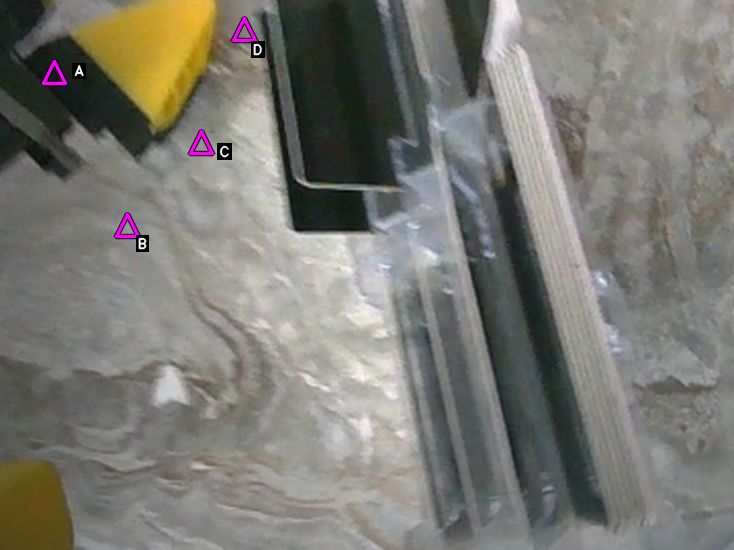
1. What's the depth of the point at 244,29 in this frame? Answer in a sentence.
The camera is separated from the point at 244,29 by 0.357 m.
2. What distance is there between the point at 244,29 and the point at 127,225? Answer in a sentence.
The point at 244,29 and the point at 127,225 are 0.108 m apart.
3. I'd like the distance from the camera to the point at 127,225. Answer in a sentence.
From where the picture was taken, the point at 127,225 is about 0.388 m away.
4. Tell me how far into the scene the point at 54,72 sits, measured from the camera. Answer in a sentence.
In this image, the depth of the point at 54,72 is roughly 0.343 m.
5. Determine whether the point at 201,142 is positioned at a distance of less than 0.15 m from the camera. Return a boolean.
false
